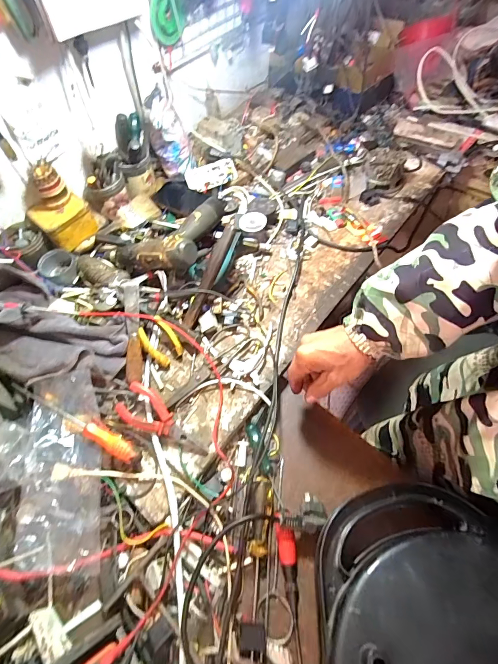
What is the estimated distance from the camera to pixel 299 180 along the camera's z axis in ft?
2.65

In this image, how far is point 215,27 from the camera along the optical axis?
82.9 centimetres

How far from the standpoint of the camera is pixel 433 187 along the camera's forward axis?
834mm

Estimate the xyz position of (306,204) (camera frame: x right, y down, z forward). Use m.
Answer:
(0.125, -0.293, 0.781)

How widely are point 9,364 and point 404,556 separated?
57.9cm

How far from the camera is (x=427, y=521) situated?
1.554ft

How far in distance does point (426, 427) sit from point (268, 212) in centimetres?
47.3

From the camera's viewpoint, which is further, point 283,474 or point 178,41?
point 178,41

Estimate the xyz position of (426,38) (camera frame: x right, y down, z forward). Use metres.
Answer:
(0.514, -0.864, 1.000)

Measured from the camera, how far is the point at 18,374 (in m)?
0.52

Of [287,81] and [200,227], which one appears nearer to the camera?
[200,227]

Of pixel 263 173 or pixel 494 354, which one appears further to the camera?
pixel 263 173

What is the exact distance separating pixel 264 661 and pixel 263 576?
7.5cm

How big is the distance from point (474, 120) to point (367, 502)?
3.281 feet

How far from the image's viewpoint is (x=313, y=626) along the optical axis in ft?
1.50

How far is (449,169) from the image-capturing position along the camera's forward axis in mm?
842

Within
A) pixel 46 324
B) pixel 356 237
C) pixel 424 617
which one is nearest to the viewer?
pixel 424 617

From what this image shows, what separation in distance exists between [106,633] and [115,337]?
1.189 feet

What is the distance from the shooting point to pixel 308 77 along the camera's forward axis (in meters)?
0.90

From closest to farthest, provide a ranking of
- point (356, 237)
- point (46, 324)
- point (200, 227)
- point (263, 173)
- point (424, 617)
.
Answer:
point (424, 617) → point (46, 324) → point (200, 227) → point (356, 237) → point (263, 173)

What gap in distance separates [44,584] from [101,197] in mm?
672

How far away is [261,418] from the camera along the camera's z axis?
56.8 cm

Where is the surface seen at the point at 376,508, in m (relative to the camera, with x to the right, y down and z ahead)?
(0.153, 0.214, 0.481)
